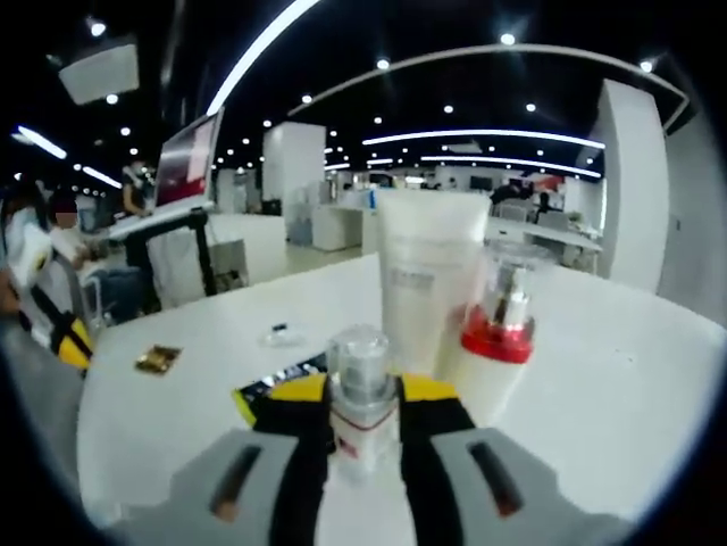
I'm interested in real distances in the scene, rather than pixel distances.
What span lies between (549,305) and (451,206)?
17.23 inches

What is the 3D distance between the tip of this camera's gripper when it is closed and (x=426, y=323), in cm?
3.7

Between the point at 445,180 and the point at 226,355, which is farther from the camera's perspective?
the point at 445,180

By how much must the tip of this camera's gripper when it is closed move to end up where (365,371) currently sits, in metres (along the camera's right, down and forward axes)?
(-0.011, -0.013, -0.033)

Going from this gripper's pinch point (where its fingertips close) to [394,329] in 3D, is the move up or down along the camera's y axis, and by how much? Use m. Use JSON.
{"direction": "up", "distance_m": 0.024}

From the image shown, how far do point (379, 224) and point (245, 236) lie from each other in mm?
1946

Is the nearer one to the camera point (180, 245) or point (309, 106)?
point (180, 245)

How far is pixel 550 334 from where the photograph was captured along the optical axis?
11.00 inches

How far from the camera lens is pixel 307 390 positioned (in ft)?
0.308

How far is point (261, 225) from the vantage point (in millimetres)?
1850

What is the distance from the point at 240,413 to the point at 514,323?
0.230 meters

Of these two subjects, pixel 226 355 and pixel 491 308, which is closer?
pixel 491 308

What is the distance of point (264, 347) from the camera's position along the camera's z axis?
0.919 ft

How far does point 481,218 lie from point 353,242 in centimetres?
400.0

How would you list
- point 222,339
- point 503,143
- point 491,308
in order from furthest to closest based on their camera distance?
point 503,143 → point 222,339 → point 491,308

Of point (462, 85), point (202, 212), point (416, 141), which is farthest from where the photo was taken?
point (416, 141)

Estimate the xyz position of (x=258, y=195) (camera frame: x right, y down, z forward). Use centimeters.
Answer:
(-246.7, -178.8, 496.8)

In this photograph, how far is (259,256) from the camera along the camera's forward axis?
1.901 metres

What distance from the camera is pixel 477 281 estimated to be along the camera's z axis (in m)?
0.105

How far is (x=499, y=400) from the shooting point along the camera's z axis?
0.298ft

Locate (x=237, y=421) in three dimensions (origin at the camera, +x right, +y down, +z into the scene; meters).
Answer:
(-0.116, 0.137, 0.164)

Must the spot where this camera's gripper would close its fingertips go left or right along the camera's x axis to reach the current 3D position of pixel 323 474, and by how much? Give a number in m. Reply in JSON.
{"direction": "left", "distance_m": 0.024}

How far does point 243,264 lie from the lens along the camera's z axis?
6.196 ft

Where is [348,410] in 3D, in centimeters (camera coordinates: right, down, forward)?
(-0.7, 6.4, 9.6)

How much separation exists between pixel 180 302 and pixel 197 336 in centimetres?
157.2

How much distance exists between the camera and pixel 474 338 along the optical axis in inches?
3.77
